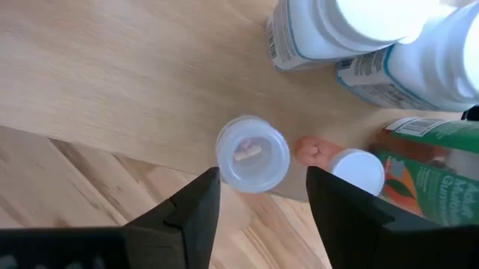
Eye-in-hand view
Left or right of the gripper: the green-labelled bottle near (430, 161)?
I'd say right.

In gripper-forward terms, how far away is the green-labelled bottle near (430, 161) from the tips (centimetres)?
1.6 centimetres or so.

